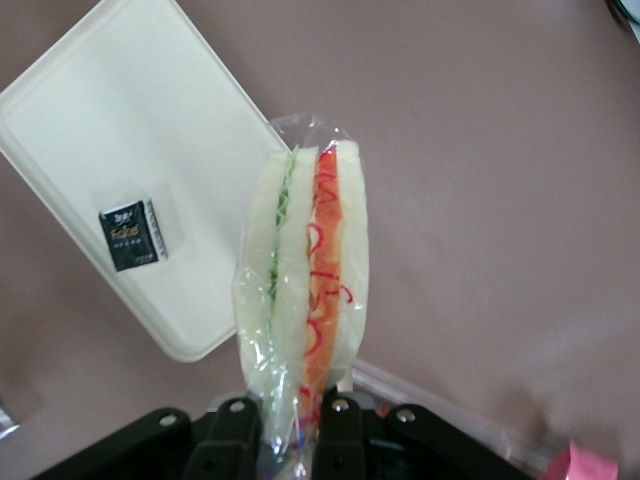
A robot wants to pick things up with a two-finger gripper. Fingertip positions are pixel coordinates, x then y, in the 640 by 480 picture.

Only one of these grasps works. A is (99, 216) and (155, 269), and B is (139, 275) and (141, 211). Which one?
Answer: A

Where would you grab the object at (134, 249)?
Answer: [[144, 193], [169, 266]]

